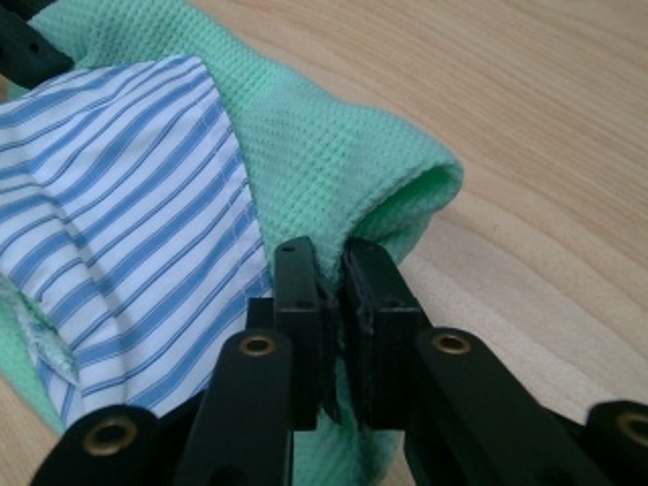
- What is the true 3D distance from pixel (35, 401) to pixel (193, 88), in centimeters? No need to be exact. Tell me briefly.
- Somewhere around 11 centimetres.
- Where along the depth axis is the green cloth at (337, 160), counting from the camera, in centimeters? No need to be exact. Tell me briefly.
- 11 centimetres from the camera.
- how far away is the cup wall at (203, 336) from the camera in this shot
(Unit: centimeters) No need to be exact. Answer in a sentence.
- I can't spot any cup wall.
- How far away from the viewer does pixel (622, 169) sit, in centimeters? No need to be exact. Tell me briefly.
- About 16 centimetres from the camera.
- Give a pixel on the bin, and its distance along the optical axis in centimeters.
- I can't find the bin in this picture.
